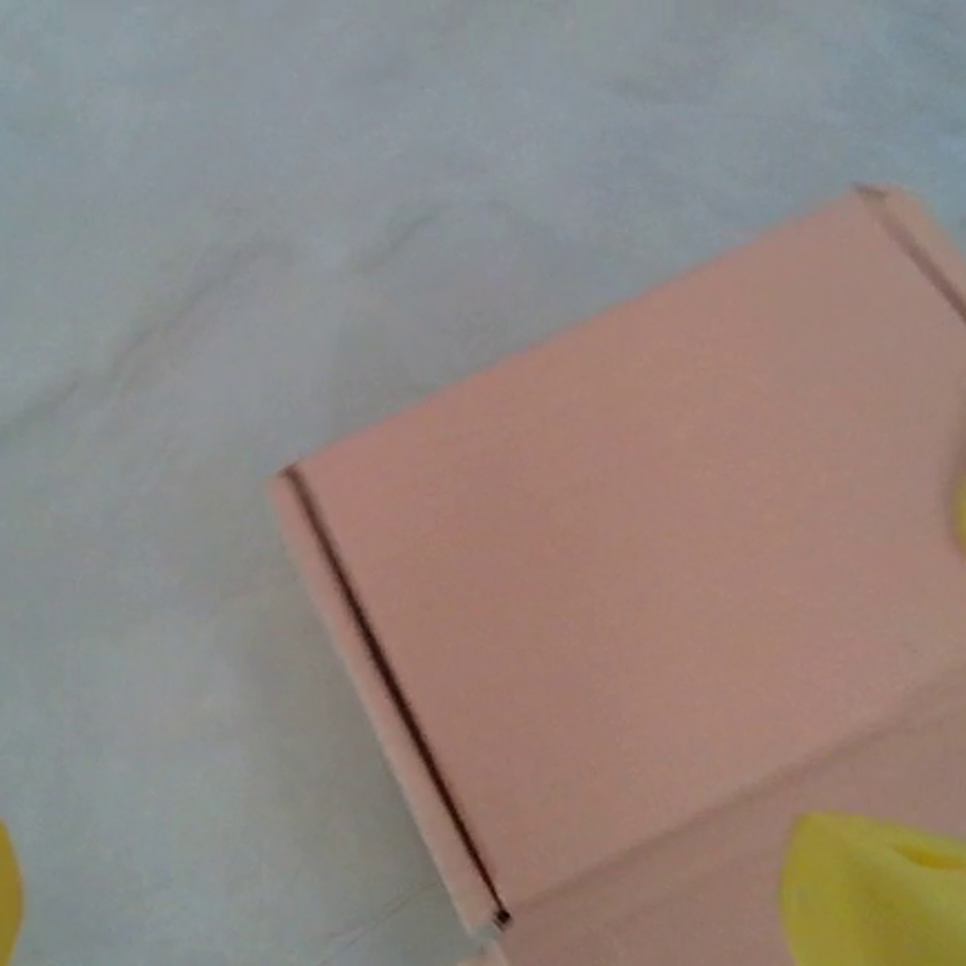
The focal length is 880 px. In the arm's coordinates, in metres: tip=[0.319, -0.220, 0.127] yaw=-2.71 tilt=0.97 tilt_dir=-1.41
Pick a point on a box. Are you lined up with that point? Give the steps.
Box: at (693, 575)
Where the gripper would land if lowered straight down: (210, 917)
Offset right in the picture ~ 0.076 m
Offset up in the picture ~ 0.057 m
Picture right, in the arm's axes = (cos(yaw), sin(yaw)) = (cos(-2.71), sin(-2.71)) = (-0.908, -0.418)
Picture up, in the arm's axes = (-sin(yaw), cos(yaw)) = (0.418, -0.908)
Move = offset right * picture right + offset up * picture up = 0.076 * (-0.908, -0.418) + 0.057 * (0.418, -0.908) = (-0.045, -0.084) m
Target = tip + move = (0.319, -0.220) + (-0.045, -0.084) = (0.274, -0.304) m
Length of the move = sqrt((-0.045)**2 + (-0.084)**2) = 0.095 m
Lined up (within 0.02 m)? 0.095 >= 0.02, so no
